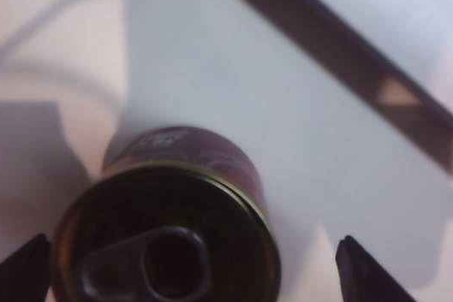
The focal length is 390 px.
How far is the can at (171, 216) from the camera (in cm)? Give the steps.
Actual size ~ 4.9 cm
Edge pixels: (64, 216), (265, 216)
Size in the image = 265 - 64 = 201 px
Distance = focal length * actual size / size in the image = 390 * 4.9 / 201 = 9.5 cm
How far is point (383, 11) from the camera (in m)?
0.100
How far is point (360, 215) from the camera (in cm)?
13.2
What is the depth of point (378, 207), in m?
0.132
